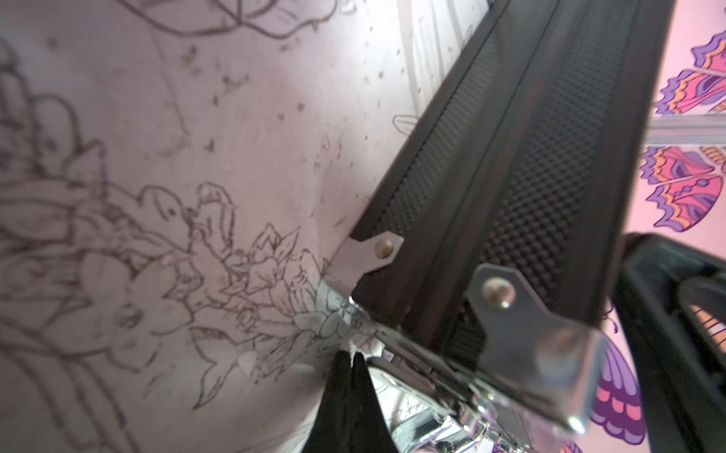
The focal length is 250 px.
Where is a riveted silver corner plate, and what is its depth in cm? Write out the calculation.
Location: (373, 255)
Edges: (327, 283), (391, 232)
Size in pixels = sqrt((391 - 327)**2 + (283 - 232)**2) = 82 px
Physical size ~ 2.5 cm
Depth = focal length * physical size / size in pixels = 250 * 2.5 / 82 = 7.6 cm
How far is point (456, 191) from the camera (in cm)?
7.6
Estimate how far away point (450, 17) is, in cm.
10.5
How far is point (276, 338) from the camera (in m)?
0.073
